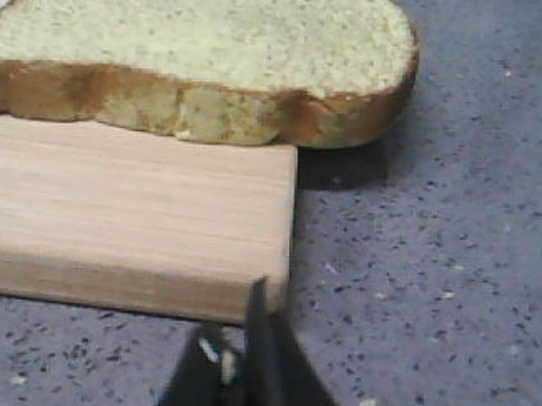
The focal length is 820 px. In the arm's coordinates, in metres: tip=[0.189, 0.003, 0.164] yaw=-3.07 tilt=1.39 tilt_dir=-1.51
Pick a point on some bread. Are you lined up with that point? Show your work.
Bread: pixel (170, 45)
Where the gripper would land if lowered vertically: below the picture
Offset right in the picture ≈ -0.021 m
Offset up in the picture ≈ 0.166 m
Picture right, in the arm's axes = (cos(yaw), sin(yaw)) = (cos(-3.07), sin(-3.07)) = (-0.997, -0.072)
Picture up, in the arm's axes = (-sin(yaw), cos(yaw)) = (0.072, -0.997)
Move = offset right × picture right + offset up × picture up = -0.021 × (-0.997, -0.072) + 0.166 × (0.072, -0.997) = (0.033, -0.164) m
Target = tip + move = (0.189, 0.003) + (0.033, -0.164) = (0.222, -0.161) m
Distance to move = √(0.033² + (-0.164)²) = 0.167 m
Lined up (within 0.02 m)? 0.167 ≥ 0.02, so no
